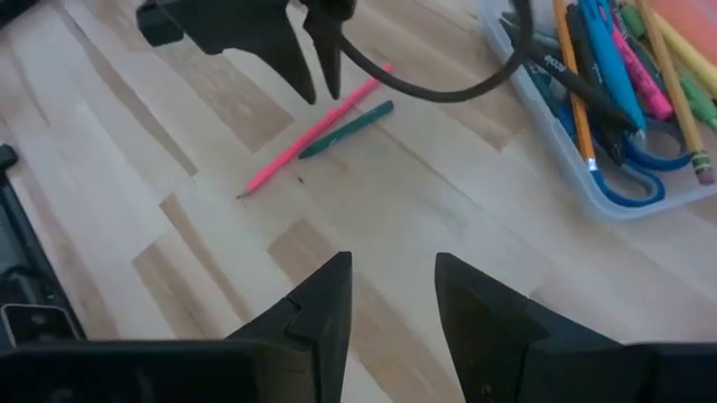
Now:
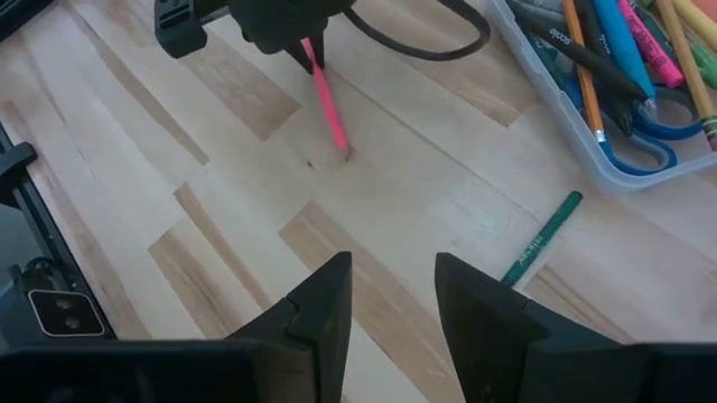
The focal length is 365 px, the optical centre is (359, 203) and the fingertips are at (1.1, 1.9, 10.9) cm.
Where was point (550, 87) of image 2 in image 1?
[544, 114]
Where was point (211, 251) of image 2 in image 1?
[196, 265]
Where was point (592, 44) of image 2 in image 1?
[585, 72]
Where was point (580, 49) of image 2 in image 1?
[574, 77]
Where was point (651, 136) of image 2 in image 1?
[640, 165]
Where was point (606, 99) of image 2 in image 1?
[598, 128]
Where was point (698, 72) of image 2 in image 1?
[687, 105]
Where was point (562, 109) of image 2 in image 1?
[555, 135]
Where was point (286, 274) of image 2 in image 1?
[271, 292]
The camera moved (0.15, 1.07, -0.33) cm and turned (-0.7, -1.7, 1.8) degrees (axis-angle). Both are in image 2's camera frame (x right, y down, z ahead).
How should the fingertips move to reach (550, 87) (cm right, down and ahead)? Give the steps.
In image 1: (544, 114)
Lens distortion: small
Without the rotation = (544, 114) rotated by (0.7, 1.7, -1.8) degrees = (555, 102)
Shift in y = 102 - 87 = 15 px
Pixels from centre = 102 - 203 = -101 px
Depth = (focal length * move down - pixels from centre * move ahead) / shift = (365 * 1.07 - (-101) * (-0.33)) / 15 = (390.55 - 33.33) / 15 = 357.22 / 15 = 23.8 cm
Right of the camera = (x - centre x) * depth / focal length = (550 - 359) * 23.8 / 365 = 12.5 cm
Down from the camera = (y - centre y) * depth / focal length = (87 - 203) * 23.8 / 365 = -7.6 cm
From the fingertips = (right, down, depth) - fingertips = (12.5, -7.6, 23.8) - (1.1, 1.9, 10.9) = (11.4, -9.5, 12.9) cm
Would the fingertips close on that exact spot? no
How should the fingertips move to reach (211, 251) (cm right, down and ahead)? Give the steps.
In image 1: (196, 265)
Lens distortion: small
Without the rotation = (196, 265) rotated by (0.7, 1.7, -1.8) degrees = (211, 265)
Shift in y = 265 - 251 = 14 px
Pixels from centre = 265 - 203 = 62 px
Depth = (focal length * move down - pixels from centre * move ahead) / shift = (365 * 1.07 - 62 * (-0.33)) / 14 = (390.55 - (-20.46)) / 14 = 411.01 / 14 = 29.4 cm
Right of the camera = (x - centre x) * depth / focal length = (211 - 359) * 29.4 / 365 = -11.9 cm
Down from the camera = (y - centre y) * depth / focal length = (251 - 203) * 29.4 / 365 = 3.9 cm
From the fingertips = (right, down, depth) - fingertips = (-11.9, 3.9, 29.4) - (1.1, 1.9, 10.9) = (-13.0, 2.0, 18.5) cm
Would the fingertips close on that exact spot? no
